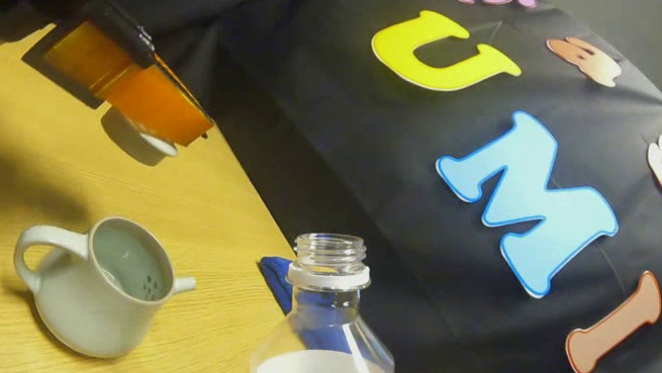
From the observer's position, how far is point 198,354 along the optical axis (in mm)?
222

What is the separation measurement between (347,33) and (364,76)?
168 mm

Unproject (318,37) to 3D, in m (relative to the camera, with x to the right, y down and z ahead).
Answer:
(-0.025, -0.440, 0.751)

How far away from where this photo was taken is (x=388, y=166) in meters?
0.619

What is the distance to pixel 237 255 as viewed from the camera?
0.433 metres

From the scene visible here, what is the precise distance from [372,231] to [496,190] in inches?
10.11

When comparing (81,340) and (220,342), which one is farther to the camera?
(220,342)

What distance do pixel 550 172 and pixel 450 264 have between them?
1.019 feet

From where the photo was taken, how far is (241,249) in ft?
1.495

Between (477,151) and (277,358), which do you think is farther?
(477,151)

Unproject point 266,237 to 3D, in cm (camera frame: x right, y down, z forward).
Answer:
(-11.5, 9.9, 55.9)

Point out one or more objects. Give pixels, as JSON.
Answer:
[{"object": "white teapot lid", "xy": [136, 143]}, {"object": "uncapped water bottle", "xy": [324, 336]}]

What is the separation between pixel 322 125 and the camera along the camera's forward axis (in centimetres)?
67.7

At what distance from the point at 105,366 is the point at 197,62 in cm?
84.7

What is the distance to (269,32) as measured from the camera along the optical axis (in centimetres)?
78.7

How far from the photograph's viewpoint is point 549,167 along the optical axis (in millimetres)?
556

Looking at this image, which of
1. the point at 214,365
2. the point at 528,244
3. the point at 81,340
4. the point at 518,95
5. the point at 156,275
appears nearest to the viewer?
the point at 81,340

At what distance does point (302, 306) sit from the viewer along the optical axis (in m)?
0.108
